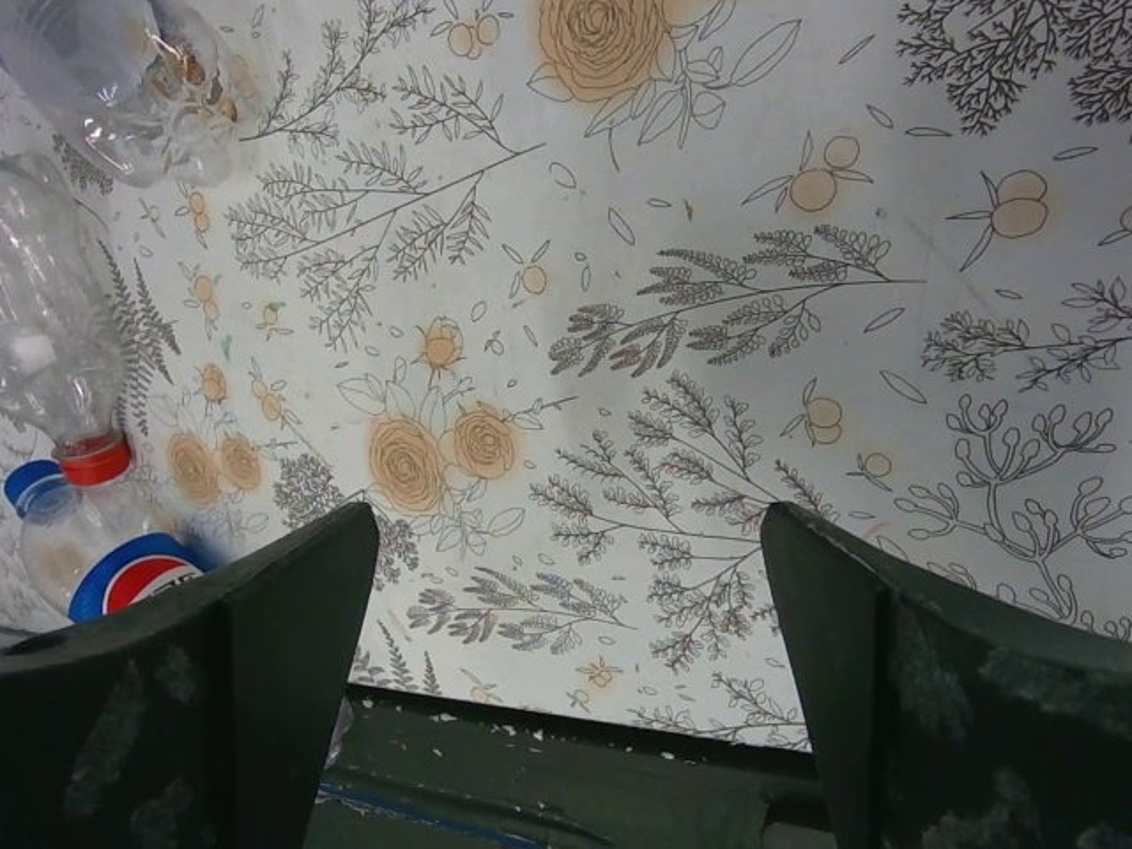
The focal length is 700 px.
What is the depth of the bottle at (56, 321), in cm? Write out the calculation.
Actual size ≈ 15.4 cm
Endpoints: (45, 160), (68, 476)
Size in pixels = √((68 − 45)² + (476 − 160)²) = 317 px
Depth = focal length × actual size / size in pixels = 700 × 15.4 / 317 = 34.0 cm
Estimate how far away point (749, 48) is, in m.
0.177
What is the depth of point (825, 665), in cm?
11.4
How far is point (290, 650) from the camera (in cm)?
10.6
